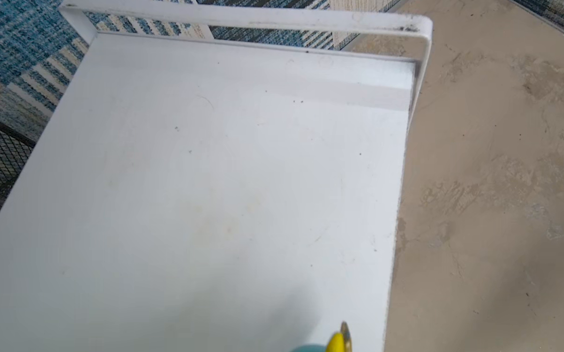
* **pixel 92,303 depth (inches):** 5.9
* **pixel 338,266 range from camera (inches):** 5.2
* **spatial distance pixel 338,266 to pixel 92,303 (inches):** 4.3
* **closer one (pixel 180,191, pixel 157,325):** pixel 157,325
* **pixel 53,305 depth (from camera) (inches):** 6.1
* **lens-to-pixel 24,288 distance (inches):** 6.3
* **pixel 80,288 z distance from camera (inches):** 6.1
